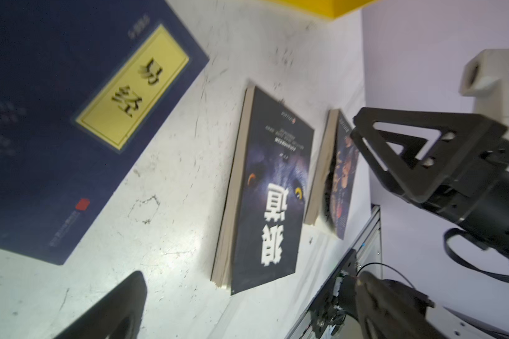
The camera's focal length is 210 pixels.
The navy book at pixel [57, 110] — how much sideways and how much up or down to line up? 4.7 inches to the left, then 2.3 inches up
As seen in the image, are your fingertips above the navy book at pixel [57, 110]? no
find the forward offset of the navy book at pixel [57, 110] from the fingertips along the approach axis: 2.8 inches
